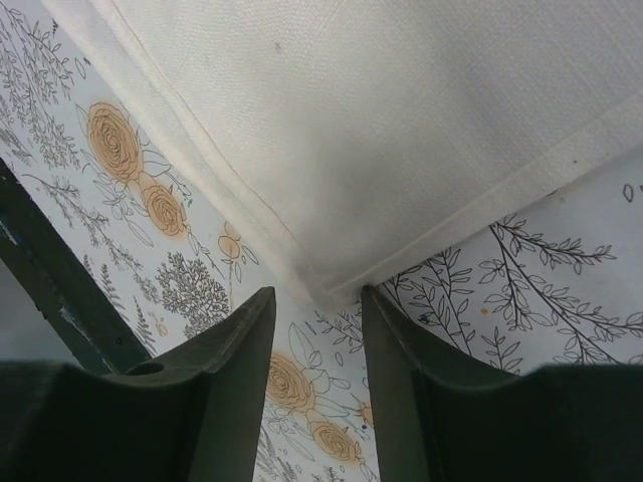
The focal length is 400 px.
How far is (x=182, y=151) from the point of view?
0.17 meters

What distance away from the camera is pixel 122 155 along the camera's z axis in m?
0.19

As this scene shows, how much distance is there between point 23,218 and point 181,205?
0.18 m

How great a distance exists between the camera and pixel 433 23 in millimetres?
102

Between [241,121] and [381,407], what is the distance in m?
0.11

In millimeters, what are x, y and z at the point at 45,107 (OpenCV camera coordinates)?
(-150, -75, 212)

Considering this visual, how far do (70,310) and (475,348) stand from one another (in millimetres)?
312

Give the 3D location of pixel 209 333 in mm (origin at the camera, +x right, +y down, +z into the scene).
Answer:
(-28, 22, 97)

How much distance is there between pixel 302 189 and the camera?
0.15m

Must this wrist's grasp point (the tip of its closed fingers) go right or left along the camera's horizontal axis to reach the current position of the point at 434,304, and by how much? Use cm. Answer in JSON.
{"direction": "right", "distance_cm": 4.1}

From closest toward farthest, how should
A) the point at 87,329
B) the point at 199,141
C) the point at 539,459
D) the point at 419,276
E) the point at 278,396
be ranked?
1. the point at 539,459
2. the point at 419,276
3. the point at 199,141
4. the point at 278,396
5. the point at 87,329

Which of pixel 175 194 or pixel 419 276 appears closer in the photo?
pixel 419 276

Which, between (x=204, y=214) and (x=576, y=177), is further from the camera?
(x=204, y=214)

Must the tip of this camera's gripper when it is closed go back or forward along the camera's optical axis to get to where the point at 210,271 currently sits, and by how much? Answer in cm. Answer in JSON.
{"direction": "forward", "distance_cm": 4.8}

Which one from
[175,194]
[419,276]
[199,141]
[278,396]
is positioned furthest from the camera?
[278,396]

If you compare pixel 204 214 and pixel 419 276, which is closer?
pixel 419 276

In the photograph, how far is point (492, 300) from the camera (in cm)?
12.7

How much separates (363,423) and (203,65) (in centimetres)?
16.9

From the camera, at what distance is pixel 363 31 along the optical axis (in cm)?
11.2

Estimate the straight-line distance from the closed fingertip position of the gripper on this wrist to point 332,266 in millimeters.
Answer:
13

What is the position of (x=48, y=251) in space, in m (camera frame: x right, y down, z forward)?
(-0.203, 0.005, 0.290)

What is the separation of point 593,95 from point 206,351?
0.11 meters

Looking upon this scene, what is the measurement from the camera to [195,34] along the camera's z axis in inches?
5.56

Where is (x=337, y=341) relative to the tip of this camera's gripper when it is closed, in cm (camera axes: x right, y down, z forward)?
(0.8, 2.3, 2.3)

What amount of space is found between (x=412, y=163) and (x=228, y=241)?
95mm

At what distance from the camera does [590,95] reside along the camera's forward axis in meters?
0.09

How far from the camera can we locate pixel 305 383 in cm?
19.6
